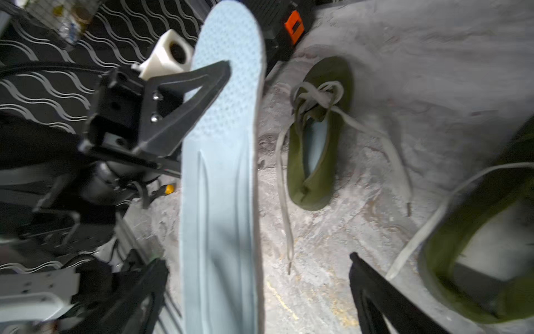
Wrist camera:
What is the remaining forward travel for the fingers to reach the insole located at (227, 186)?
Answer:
3.2 cm.
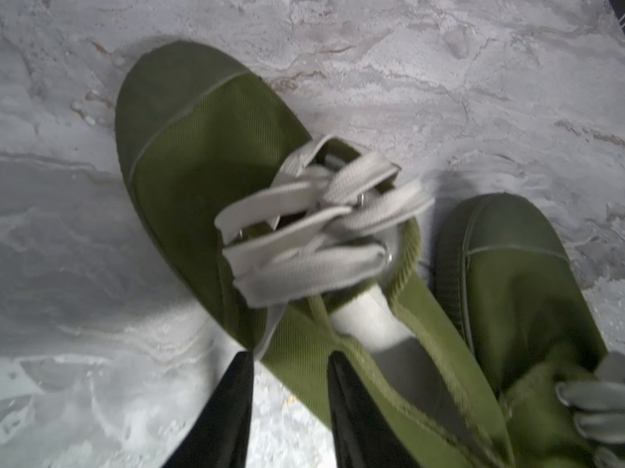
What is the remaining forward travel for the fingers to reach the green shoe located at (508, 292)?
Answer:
5.9 cm.
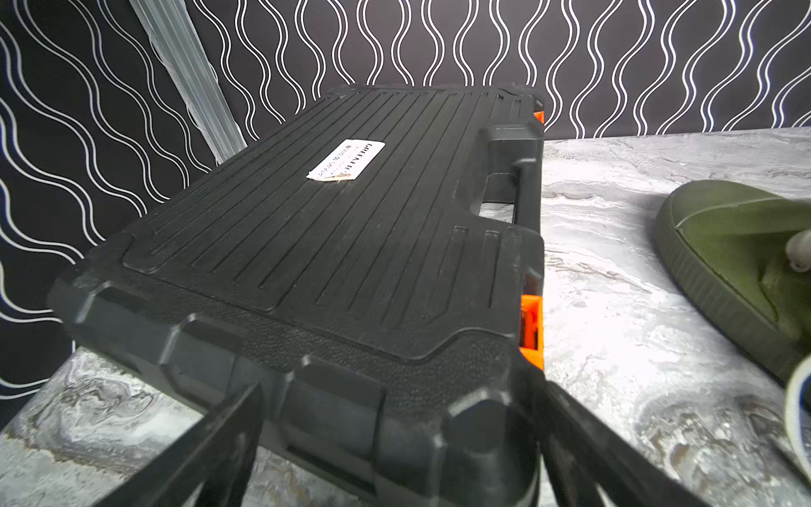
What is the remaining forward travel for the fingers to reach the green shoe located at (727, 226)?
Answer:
11.6 cm.
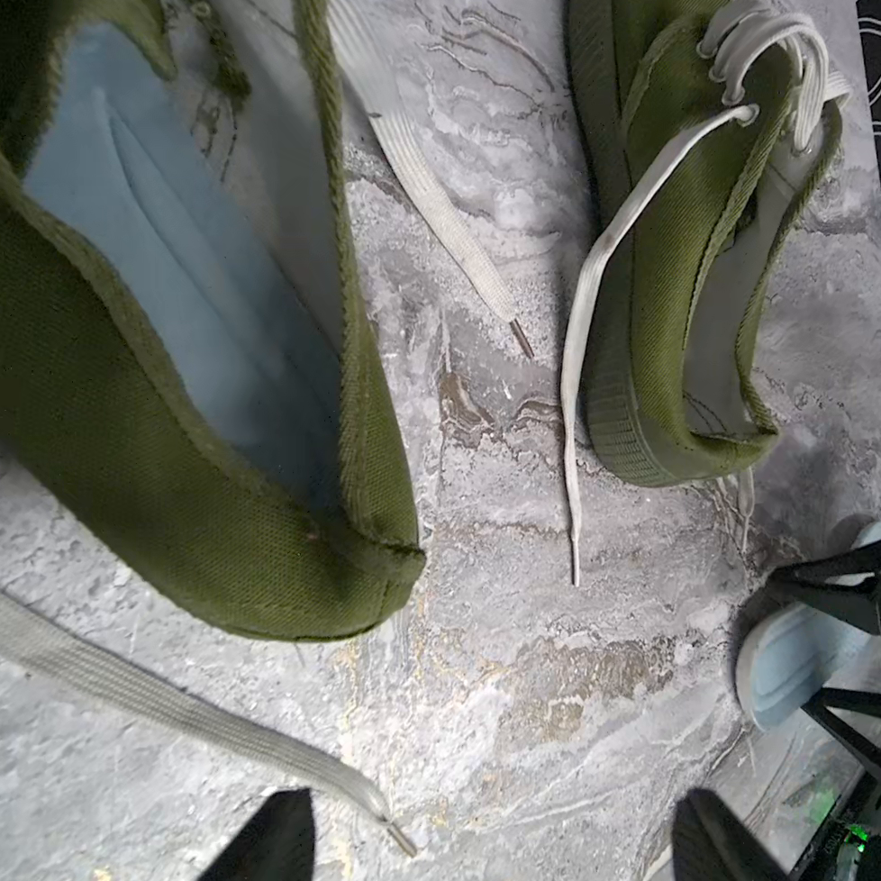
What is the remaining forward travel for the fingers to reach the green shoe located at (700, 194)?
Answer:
19.4 cm.
